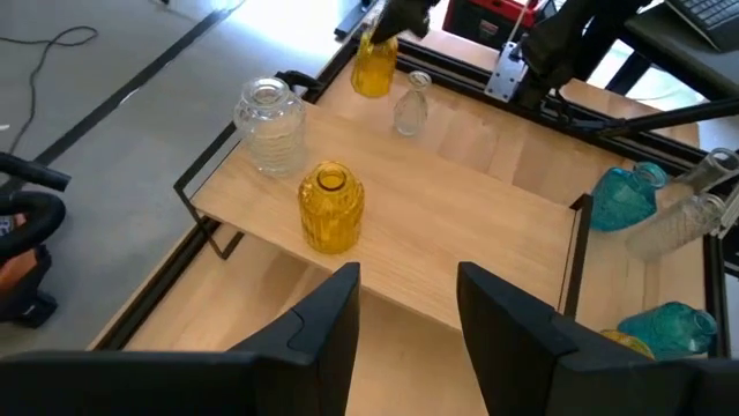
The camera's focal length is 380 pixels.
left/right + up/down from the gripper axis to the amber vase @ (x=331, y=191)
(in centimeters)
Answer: 4.6 centimeters left; 3.8 centimeters down
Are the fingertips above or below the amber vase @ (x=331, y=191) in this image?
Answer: below
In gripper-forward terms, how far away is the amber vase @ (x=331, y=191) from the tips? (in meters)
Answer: 0.213 meters
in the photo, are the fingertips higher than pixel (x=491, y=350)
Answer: yes
